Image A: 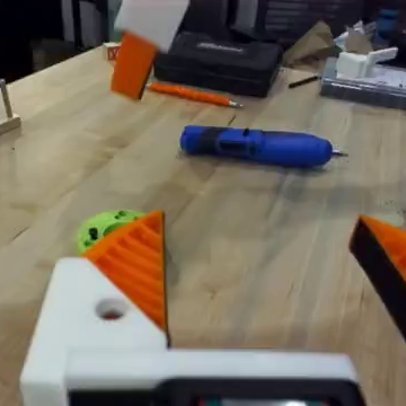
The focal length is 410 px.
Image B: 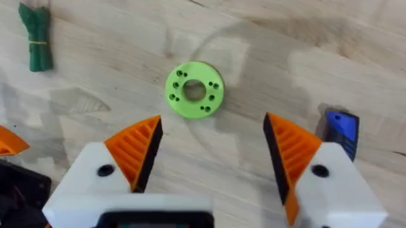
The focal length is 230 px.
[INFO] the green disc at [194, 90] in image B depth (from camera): 36.3 cm
